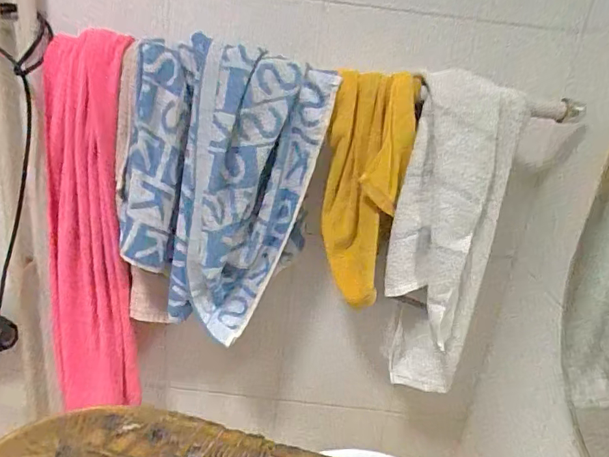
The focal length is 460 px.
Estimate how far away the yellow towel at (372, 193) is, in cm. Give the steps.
Edge pixels: (397, 72), (351, 305)
Physical size ≈ 35.8 cm
Apparent size = √((397 − 351)² + (305 − 72)²) = 237 px
Distance = focal length × physical size / apparent size = 460 × 35.8 / 237 = 69.5 cm
